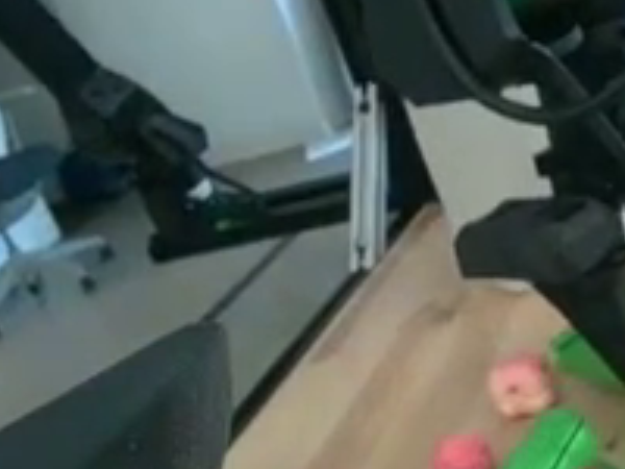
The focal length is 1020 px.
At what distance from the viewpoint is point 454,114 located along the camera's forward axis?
1.873 feet

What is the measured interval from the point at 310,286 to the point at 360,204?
7.1cm

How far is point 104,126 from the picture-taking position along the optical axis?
856 millimetres

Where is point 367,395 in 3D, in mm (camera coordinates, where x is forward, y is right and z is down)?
(561, 32, 88)

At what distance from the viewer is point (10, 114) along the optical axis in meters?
4.17

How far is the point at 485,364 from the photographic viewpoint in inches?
21.08

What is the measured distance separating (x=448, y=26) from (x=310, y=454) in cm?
26.3

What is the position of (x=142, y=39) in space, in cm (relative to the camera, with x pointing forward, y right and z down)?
(446.4, -70.7, -83.6)

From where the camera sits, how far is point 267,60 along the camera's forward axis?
4.30 metres

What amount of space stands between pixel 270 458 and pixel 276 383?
0.302ft

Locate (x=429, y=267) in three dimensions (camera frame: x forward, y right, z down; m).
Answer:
(0.706, 0.083, 0.023)

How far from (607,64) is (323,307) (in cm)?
37.1

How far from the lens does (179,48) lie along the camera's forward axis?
14.498 feet

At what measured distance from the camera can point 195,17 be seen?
14.197 feet

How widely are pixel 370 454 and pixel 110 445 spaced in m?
0.43

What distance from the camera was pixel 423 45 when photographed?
1.142ft

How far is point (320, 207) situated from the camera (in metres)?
0.89
